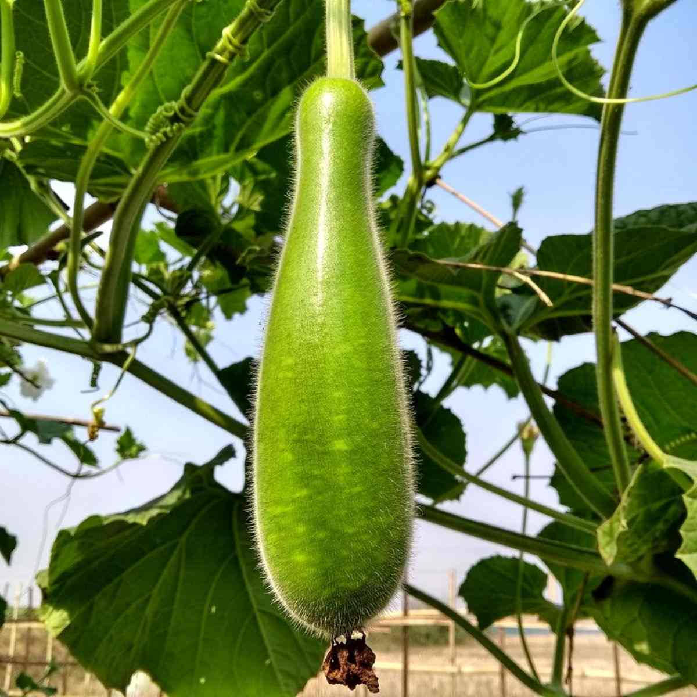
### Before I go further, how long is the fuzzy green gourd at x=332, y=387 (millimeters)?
around 241 mm

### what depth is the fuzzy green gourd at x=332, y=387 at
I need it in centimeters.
It's about 51.9 cm away.

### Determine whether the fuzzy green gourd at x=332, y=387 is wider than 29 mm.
Yep.

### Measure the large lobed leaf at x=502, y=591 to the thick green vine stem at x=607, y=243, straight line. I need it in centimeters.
The distance is about 48.9 cm.

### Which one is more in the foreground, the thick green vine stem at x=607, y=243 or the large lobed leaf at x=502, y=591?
It's the thick green vine stem.

